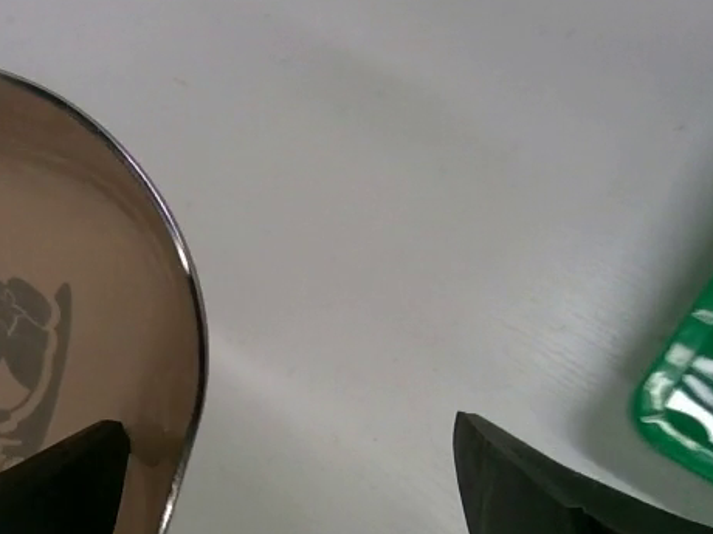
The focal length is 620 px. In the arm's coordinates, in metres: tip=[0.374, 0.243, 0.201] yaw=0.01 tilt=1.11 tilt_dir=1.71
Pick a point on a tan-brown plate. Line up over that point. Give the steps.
Tan-brown plate: pixel (6, 297)
Going straight down, the gripper lands at: (386, 460)
Error right in the picture ≈ -0.064 m
Error up in the picture ≈ 0.032 m
Picture right, in the arm's axes = (cos(yaw), sin(yaw)) = (cos(0.01), sin(0.01)) = (1.000, 0.010)
Picture up, in the arm's axes = (-sin(yaw), cos(yaw)) = (-0.010, 1.000)
Move = error right × picture right + error up × picture up = -0.064 × (1.000, 0.010) + 0.032 × (-0.010, 1.000) = (-0.064, 0.031) m
Goal = tip + move = (0.374, 0.243) + (-0.064, 0.031) = (0.310, 0.274) m
Length of the move = √((-0.064)² + 0.031²) = 0.071 m
Lined up to begin with (within 0.02 m)? 0.071 ≥ 0.02, so no
